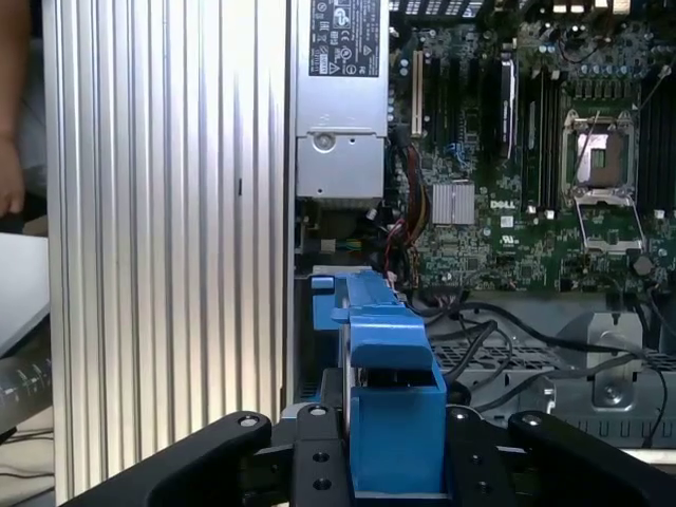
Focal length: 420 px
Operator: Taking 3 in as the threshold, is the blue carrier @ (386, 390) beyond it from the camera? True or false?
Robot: true
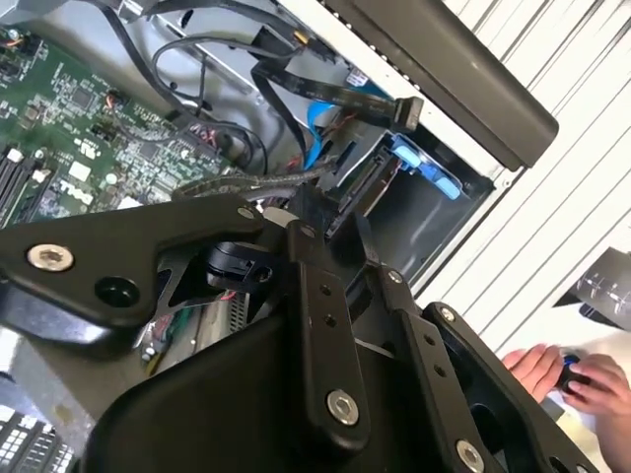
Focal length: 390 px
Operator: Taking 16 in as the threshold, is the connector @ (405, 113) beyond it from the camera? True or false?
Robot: false
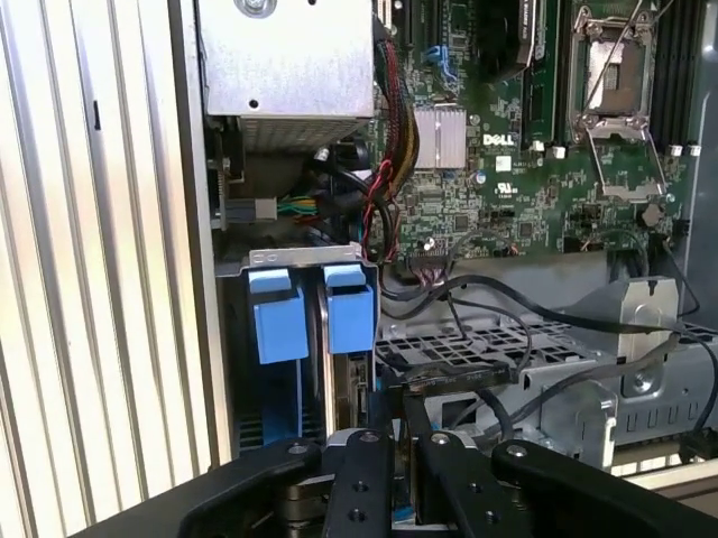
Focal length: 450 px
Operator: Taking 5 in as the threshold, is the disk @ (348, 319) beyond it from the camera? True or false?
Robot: true
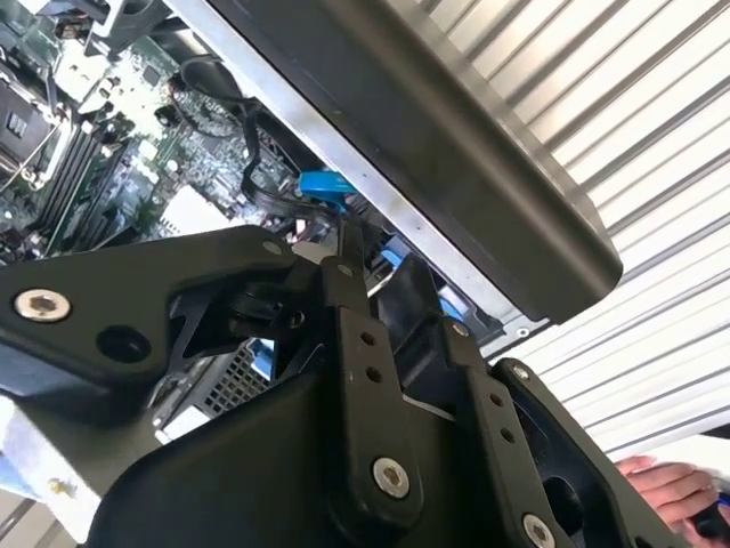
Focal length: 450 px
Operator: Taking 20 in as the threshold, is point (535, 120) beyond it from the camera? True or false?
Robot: false
